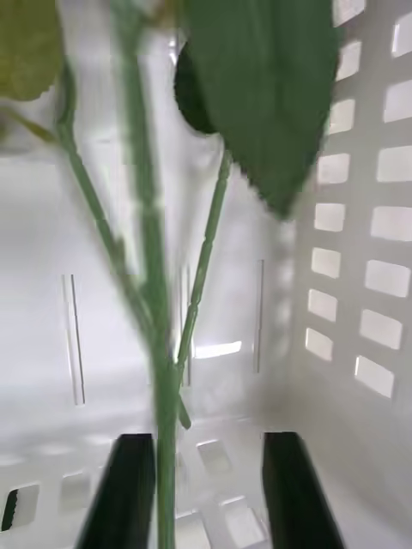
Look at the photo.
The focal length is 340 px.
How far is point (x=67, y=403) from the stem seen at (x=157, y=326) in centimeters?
6.3 cm
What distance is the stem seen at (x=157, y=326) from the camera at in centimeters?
18.4 cm
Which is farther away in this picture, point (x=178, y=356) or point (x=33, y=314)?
Point (x=178, y=356)
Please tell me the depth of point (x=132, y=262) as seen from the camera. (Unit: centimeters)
17.3 cm
